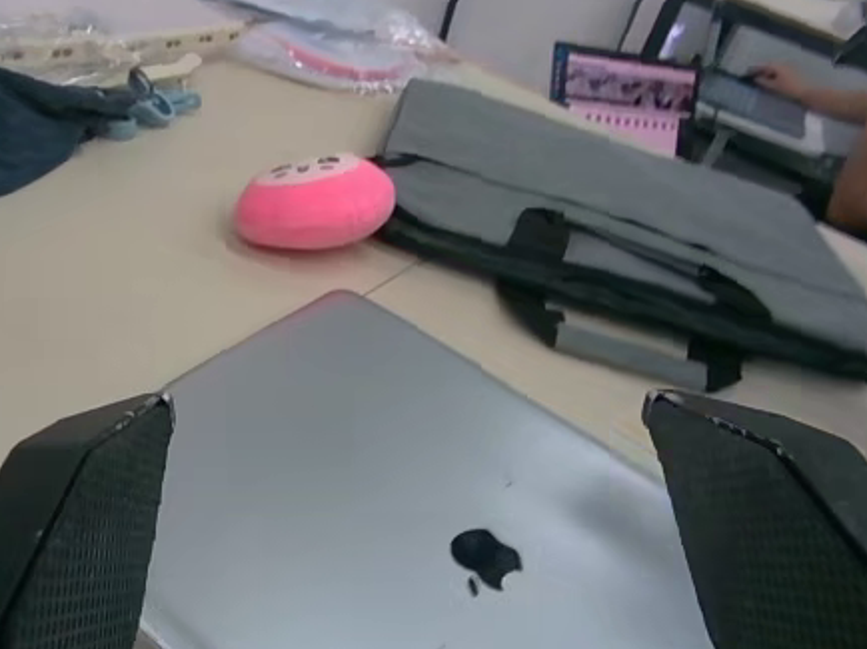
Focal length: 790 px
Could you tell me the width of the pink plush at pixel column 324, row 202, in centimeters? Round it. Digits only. 6
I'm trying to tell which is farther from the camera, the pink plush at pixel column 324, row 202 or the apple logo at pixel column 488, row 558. pink plush
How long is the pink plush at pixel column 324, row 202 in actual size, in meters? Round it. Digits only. 0.10
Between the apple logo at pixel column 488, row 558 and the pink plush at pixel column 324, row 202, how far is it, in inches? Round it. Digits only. 10
